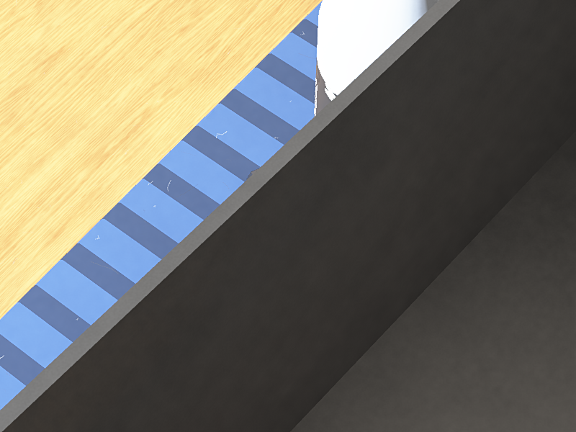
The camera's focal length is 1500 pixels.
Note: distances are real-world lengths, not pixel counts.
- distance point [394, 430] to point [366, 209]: 0.139 m
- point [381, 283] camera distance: 0.636 m
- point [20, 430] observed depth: 0.435 m
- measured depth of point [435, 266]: 0.690 m
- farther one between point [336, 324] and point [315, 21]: point [315, 21]
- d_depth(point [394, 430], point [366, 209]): 0.098 m
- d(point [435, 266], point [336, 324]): 0.088 m
